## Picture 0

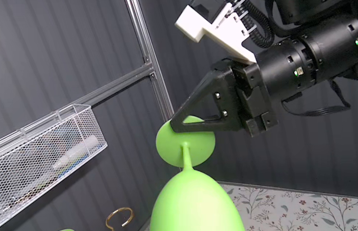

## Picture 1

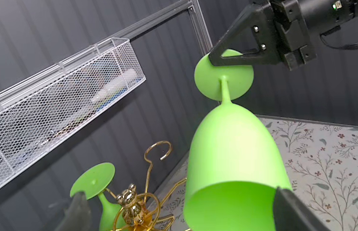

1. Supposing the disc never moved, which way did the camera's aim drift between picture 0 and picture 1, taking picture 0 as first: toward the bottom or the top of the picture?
the bottom
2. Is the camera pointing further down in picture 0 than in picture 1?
no
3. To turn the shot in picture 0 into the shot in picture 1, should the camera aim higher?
no
